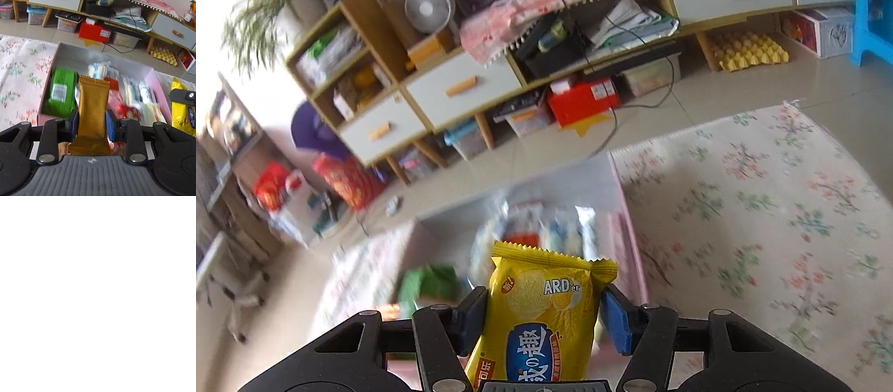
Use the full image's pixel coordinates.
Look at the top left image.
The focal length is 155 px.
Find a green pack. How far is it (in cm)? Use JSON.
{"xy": [61, 94], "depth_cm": 22.8}
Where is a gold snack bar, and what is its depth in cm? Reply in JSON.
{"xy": [92, 106], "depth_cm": 14.9}
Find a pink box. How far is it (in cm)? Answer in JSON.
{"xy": [159, 85], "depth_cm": 33.6}
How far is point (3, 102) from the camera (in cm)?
23.2
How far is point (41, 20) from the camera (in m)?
1.05
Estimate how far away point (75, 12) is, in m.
0.98
